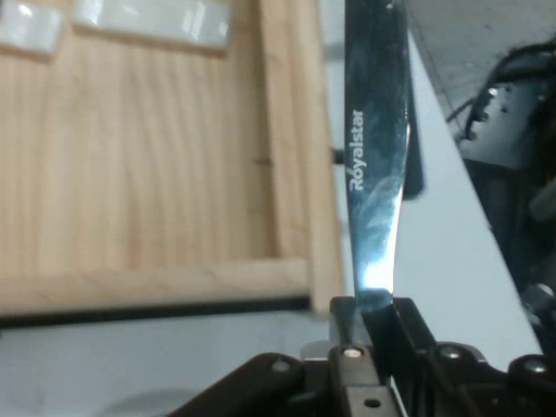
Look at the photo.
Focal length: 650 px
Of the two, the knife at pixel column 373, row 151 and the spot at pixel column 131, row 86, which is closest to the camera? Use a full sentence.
Between the knife at pixel column 373, row 151 and the spot at pixel column 131, row 86, the one that comes first in depth is the knife at pixel column 373, row 151.

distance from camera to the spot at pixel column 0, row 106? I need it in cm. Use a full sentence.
The camera sees the spot at pixel column 0, row 106 at a depth of 46.9 cm.

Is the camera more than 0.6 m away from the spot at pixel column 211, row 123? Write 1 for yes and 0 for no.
0

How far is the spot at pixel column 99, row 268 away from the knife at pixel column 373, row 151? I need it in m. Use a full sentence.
The knife at pixel column 373, row 151 lies at a distance from the spot at pixel column 99, row 268 of about 0.298 m.

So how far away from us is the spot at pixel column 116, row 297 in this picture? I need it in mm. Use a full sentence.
The spot at pixel column 116, row 297 appears at a camera distance of 330 mm.

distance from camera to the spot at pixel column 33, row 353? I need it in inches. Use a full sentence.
The spot at pixel column 33, row 353 lies at roughly 16.7 in from the camera.

